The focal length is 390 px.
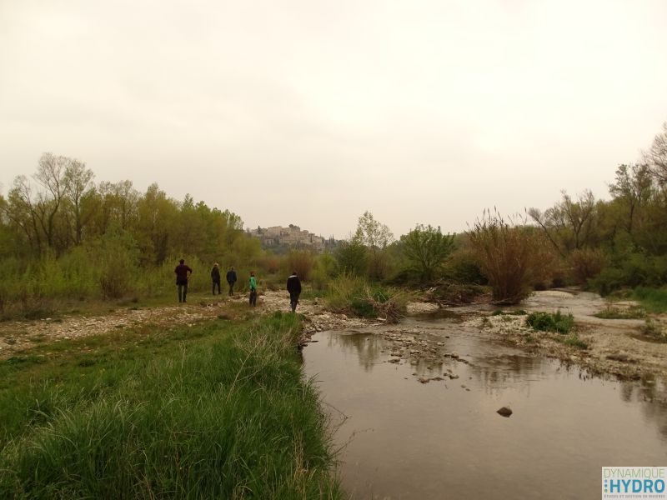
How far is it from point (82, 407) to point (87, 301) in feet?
52.2

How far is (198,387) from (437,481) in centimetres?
348

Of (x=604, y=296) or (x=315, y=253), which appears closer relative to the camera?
(x=604, y=296)

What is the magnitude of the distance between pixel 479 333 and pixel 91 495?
13.3 m

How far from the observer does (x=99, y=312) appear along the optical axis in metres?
15.5

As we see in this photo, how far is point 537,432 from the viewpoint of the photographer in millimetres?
6051

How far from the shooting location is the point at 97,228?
33.2 meters

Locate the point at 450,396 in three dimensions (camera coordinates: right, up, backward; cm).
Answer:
(233, -291, -769)

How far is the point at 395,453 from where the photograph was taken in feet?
18.0

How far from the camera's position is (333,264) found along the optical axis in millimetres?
34000

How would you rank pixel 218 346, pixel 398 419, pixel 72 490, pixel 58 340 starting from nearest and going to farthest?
pixel 72 490 < pixel 398 419 < pixel 218 346 < pixel 58 340

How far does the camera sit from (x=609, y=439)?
573cm

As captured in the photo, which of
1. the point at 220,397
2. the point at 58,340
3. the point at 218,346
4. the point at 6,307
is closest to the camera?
the point at 220,397

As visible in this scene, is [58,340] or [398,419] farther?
[58,340]

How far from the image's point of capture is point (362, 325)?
54.1 ft

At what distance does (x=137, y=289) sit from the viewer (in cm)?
2105

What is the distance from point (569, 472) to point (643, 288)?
22549 millimetres

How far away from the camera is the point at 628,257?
87.9ft

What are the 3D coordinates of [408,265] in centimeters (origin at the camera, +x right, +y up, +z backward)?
(564, -115, -2895)

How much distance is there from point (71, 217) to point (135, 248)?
719 centimetres

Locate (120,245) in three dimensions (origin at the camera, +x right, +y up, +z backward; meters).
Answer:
(-12.98, 0.28, -23.59)

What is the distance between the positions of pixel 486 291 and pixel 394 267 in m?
8.25

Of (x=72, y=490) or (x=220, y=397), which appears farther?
(x=220, y=397)
